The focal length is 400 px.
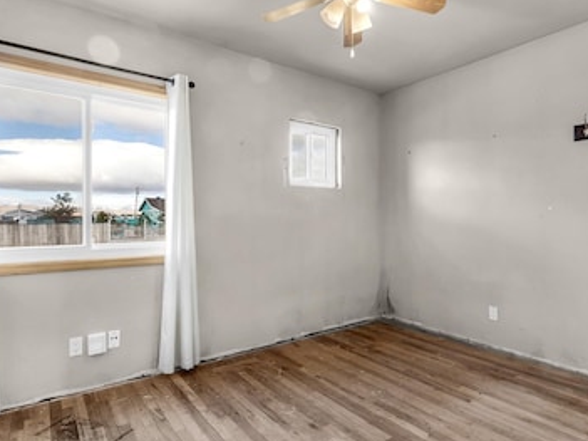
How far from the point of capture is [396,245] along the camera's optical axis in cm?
457

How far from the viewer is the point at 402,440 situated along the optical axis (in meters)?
2.17

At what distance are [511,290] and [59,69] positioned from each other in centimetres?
393

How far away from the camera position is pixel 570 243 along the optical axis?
3070 mm

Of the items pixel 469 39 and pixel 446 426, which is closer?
pixel 446 426

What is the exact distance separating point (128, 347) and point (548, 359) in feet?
10.9

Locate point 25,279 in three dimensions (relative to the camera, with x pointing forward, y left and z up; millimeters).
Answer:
(2621, 1722, -377)

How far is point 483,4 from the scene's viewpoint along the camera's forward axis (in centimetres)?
271

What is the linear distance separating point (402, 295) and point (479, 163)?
1696 millimetres

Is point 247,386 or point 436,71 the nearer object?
point 247,386

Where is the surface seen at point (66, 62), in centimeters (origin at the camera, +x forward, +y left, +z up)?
(274, 154, 107)

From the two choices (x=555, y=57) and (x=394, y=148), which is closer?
(x=555, y=57)

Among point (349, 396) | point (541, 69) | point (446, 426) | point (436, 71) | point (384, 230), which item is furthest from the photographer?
point (384, 230)

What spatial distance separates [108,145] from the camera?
2.98 metres

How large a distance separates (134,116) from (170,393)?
6.71ft

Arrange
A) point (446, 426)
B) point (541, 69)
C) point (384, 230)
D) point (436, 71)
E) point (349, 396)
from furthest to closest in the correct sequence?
1. point (384, 230)
2. point (436, 71)
3. point (541, 69)
4. point (349, 396)
5. point (446, 426)

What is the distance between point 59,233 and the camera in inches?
110

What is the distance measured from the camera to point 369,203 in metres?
4.66

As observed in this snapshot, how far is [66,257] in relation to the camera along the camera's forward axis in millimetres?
2772

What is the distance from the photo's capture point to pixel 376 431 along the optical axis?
7.43ft

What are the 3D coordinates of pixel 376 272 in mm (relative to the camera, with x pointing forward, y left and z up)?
(4698, -987, -614)

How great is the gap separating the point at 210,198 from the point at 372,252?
214cm

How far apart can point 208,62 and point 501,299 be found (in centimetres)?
330
